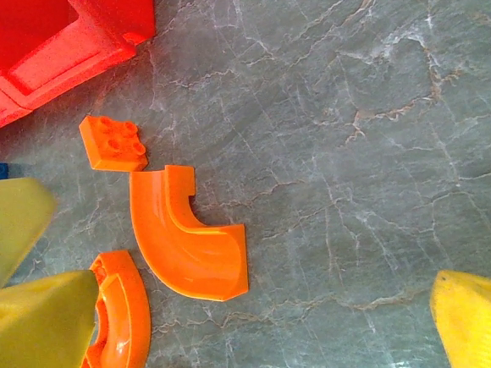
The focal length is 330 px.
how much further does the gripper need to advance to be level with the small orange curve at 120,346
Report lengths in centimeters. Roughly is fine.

About 5cm, forward only.

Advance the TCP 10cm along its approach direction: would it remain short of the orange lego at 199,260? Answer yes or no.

no

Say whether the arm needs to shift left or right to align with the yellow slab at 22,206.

My answer: left.

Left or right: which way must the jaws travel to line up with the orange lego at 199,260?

That's left.

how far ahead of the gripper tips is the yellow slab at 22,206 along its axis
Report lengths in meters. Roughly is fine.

Around 0.03m forward.

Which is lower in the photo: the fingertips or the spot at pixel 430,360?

The spot at pixel 430,360 is lower in the photo.

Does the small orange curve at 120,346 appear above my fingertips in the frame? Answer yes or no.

No.

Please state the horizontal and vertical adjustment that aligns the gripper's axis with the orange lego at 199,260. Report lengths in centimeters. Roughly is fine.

It's 3cm left and 4cm down in the gripper's frame.

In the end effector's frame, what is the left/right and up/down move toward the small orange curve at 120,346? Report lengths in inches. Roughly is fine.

It's 3in left and 4in down.

